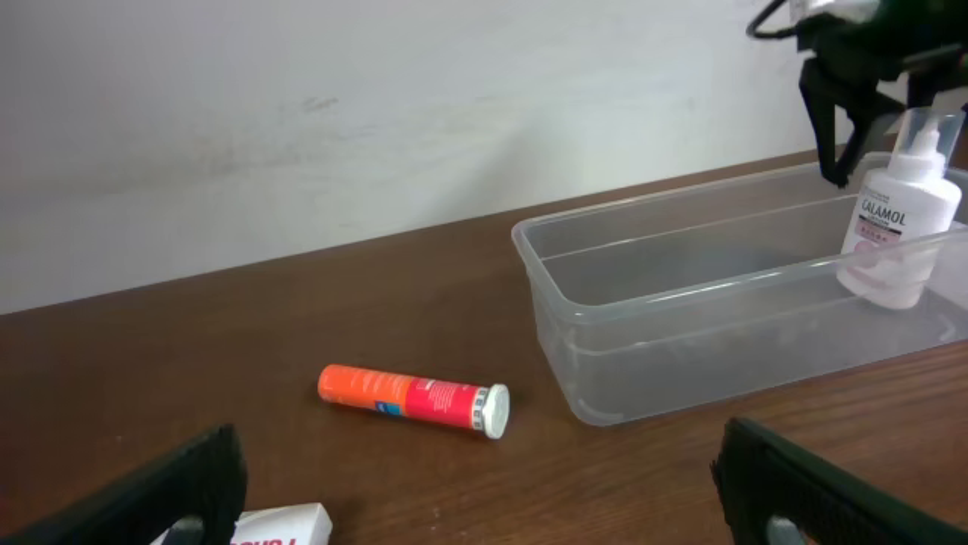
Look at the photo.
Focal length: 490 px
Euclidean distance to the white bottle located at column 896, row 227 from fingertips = 0.382 metres
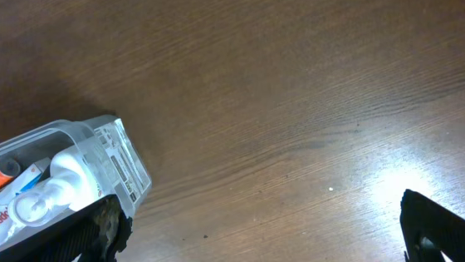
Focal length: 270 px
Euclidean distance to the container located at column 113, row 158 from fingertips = 0.244 metres
